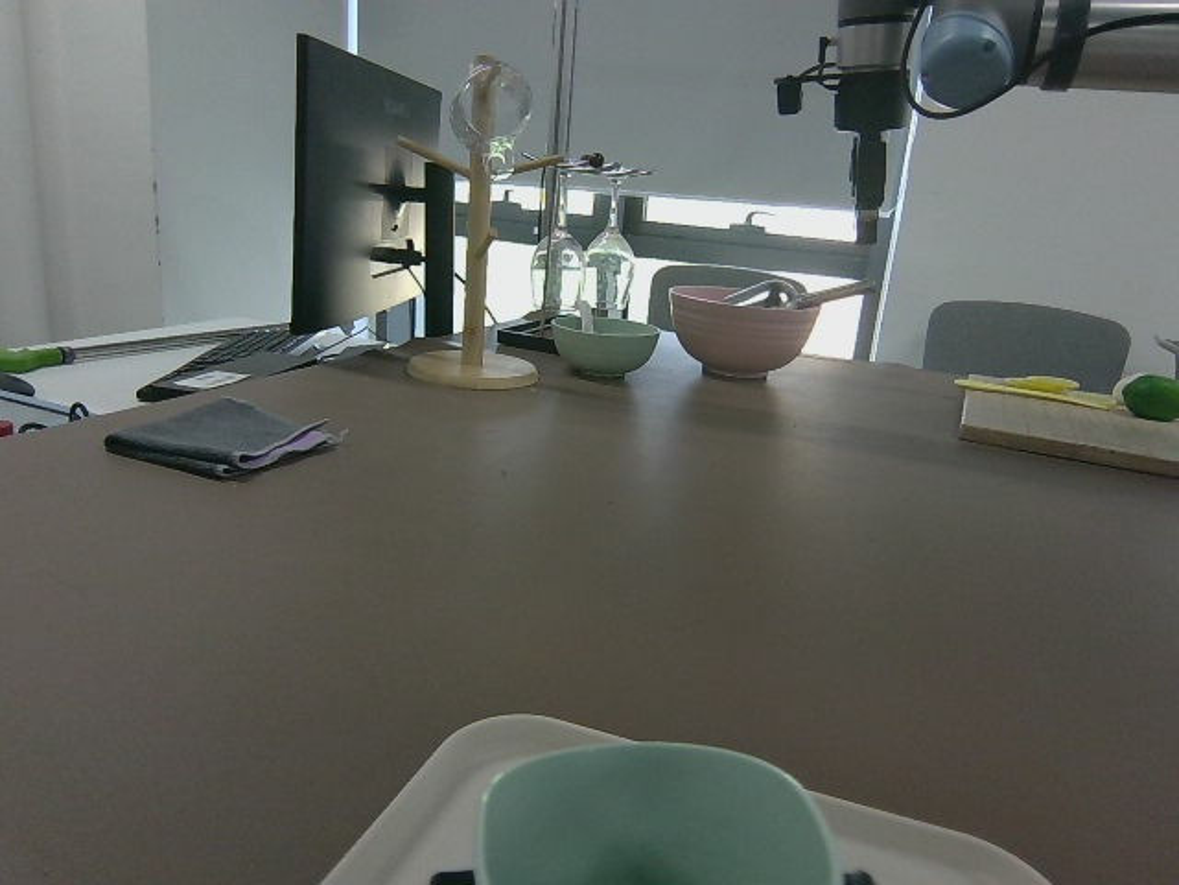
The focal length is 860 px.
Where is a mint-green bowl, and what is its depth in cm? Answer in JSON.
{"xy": [608, 351], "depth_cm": 100.0}
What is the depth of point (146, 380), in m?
1.236
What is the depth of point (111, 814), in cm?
29.3
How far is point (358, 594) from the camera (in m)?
0.459
